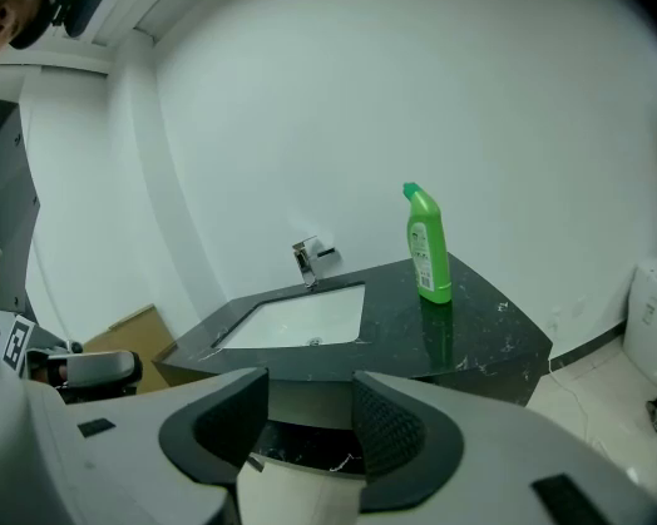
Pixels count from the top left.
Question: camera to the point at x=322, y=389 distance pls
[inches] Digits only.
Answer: 10

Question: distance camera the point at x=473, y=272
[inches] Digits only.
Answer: 16

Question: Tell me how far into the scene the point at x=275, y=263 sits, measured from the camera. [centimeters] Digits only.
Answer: 77

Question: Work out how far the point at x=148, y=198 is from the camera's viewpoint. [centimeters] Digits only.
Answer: 60

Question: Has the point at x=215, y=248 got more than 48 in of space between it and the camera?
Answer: No

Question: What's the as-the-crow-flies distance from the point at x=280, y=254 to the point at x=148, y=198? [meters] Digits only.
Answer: 0.64

